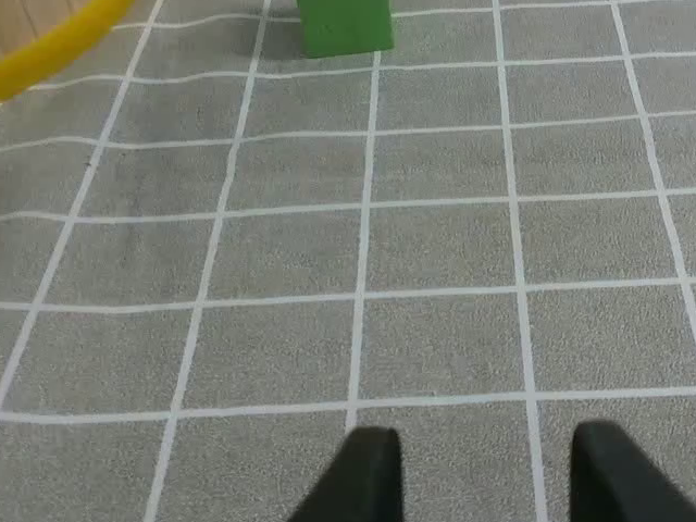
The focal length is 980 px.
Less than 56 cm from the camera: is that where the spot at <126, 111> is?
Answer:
Yes
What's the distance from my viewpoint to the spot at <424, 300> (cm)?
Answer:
29.2 cm
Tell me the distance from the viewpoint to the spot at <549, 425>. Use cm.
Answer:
25.5 cm
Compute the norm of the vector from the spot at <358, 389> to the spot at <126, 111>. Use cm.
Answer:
16.5 cm
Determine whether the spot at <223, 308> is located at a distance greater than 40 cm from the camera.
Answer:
No
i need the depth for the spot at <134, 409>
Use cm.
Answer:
27.8 cm
